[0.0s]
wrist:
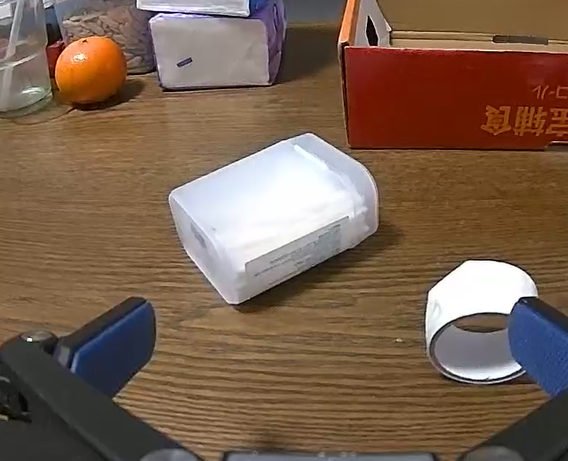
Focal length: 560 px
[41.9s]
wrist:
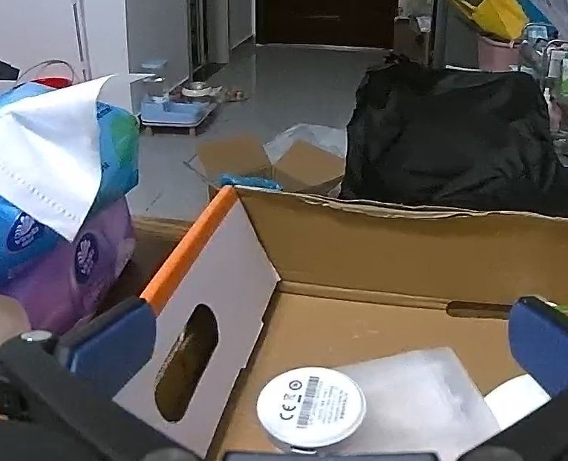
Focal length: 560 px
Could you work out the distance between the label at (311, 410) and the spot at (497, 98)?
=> Around 46.9 inches.
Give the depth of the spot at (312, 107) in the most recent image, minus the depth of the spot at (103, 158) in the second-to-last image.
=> 100.4 inches.
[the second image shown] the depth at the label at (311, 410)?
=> Around 7.7 inches.
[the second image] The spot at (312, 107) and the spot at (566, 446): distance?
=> Around 115.9 inches.
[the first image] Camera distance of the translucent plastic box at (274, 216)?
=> Around 9.5 inches.
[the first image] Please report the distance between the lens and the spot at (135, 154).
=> Around 14.6 inches.
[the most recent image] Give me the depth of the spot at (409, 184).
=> Around 49.1 inches.
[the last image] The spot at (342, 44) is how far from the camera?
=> Around 166.5 inches.
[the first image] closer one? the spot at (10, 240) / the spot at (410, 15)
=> The spot at (10, 240).
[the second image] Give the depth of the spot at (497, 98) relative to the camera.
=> Around 47.8 inches.
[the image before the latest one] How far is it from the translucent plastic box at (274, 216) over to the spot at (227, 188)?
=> Around 1.1 inches.
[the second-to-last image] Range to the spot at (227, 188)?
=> Around 10.0 inches.
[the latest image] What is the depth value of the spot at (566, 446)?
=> Around 2.4 inches.
